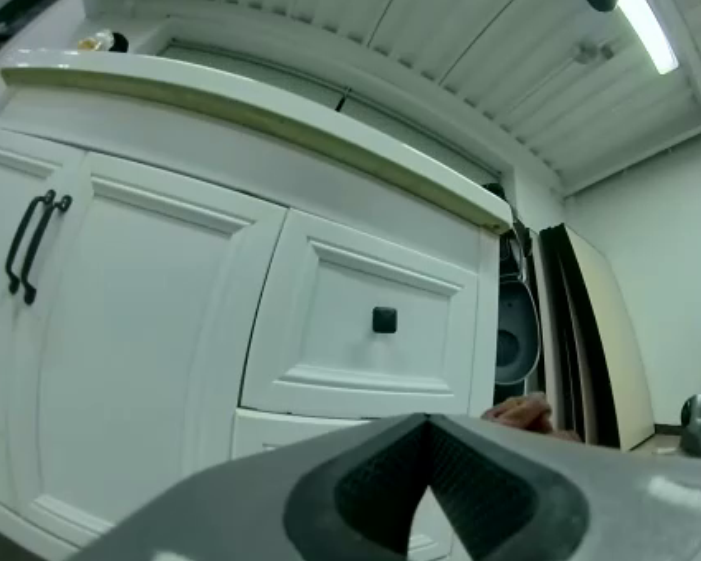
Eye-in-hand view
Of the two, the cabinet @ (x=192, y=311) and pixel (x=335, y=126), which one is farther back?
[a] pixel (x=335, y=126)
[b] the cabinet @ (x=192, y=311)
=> [a]
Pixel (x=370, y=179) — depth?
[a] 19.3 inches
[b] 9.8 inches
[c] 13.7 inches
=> [c]
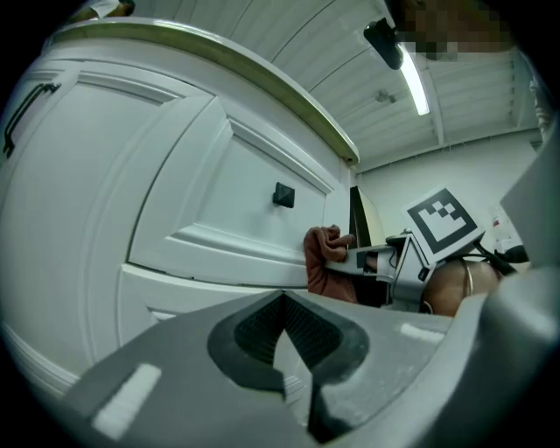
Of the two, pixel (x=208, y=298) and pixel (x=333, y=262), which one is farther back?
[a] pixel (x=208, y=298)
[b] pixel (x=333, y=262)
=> [b]
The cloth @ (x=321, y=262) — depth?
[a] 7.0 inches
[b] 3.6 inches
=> [a]
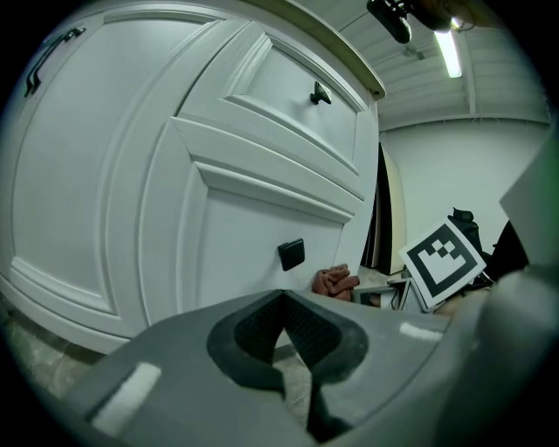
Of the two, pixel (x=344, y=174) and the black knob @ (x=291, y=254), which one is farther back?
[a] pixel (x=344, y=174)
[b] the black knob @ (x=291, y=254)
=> [a]
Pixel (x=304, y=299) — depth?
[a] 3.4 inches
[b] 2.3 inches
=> [a]
